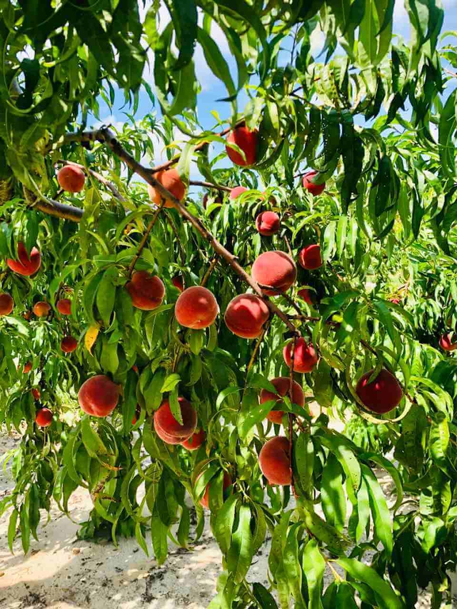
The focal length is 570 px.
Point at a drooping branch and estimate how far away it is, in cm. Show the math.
Position in the image: (184, 213)
Endpoints: (98, 129), (298, 330)
Apparent size = sqrt((298 - 98)^2 + (330 - 129)^2) = 284 px
Physical size ≈ 46.4 cm
Distance from the camera = focal length * physical size / apparent size = 570 * 46.4 / 284 = 93.1 cm
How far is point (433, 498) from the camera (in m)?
1.018
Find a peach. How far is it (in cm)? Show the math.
Position in the image: (379, 391)
Endpoints: (357, 383), (400, 400)
Apparent size = sqrt((400 - 357)^2 + (400 - 383)^2) = 46 px
Physical size ≈ 7.7 cm
Distance from the camera = focal length * physical size / apparent size = 570 * 7.7 / 46 = 95.4 cm
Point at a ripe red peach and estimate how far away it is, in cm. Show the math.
Position in the image: (275, 461)
Endpoints: (273, 438), (278, 484)
Apparent size = sqrt((278 - 273)^2 + (484 - 438)^2) = 46 px
Physical size ≈ 7.2 cm
Distance from the camera = focal length * physical size / apparent size = 570 * 7.2 / 46 = 89.2 cm
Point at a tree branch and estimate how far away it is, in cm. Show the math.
Position in the image: (97, 178)
Endpoints: (61, 159), (125, 199)
Apparent size = sqrt((125 - 61)^2 + (199 - 159)^2) = 75 px
Physical size ≈ 15.3 cm
Distance from the camera = focal length * physical size / apparent size = 570 * 15.3 / 75 = 116.3 cm
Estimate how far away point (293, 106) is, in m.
0.789
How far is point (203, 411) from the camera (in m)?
1.008
